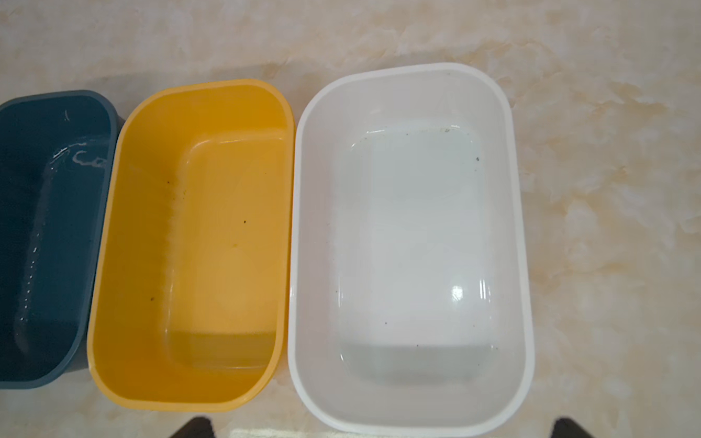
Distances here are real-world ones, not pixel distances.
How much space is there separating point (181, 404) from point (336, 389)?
11.0 cm

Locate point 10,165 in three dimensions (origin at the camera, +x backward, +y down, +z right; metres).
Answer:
(-0.397, -0.049, -0.346)

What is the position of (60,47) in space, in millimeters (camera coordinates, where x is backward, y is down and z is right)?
(-482, -195, -354)

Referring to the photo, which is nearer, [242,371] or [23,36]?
[242,371]

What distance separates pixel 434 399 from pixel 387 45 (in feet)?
1.026

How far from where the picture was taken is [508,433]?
25.0 centimetres

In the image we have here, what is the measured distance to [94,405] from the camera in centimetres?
34.6

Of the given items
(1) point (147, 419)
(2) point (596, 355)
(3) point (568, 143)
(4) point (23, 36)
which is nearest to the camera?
(2) point (596, 355)

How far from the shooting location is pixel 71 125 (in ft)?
1.331

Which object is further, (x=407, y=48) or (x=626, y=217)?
(x=407, y=48)

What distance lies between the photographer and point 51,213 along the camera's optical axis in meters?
0.413

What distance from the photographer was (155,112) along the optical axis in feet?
1.109

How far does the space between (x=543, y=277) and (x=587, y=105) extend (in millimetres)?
149

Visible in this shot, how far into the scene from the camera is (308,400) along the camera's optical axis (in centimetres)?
23.1

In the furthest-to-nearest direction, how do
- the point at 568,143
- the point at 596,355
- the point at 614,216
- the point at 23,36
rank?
the point at 23,36, the point at 568,143, the point at 614,216, the point at 596,355

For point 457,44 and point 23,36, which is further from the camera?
point 23,36

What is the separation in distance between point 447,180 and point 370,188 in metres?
0.070

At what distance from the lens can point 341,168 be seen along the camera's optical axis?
337 mm

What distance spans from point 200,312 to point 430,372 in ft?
0.711

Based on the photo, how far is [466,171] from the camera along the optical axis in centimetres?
30.8

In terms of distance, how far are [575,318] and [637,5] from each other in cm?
27.3

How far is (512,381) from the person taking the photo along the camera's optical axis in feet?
0.703

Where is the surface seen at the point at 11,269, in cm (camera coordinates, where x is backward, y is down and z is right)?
(-38.4, 5.0, -34.0)
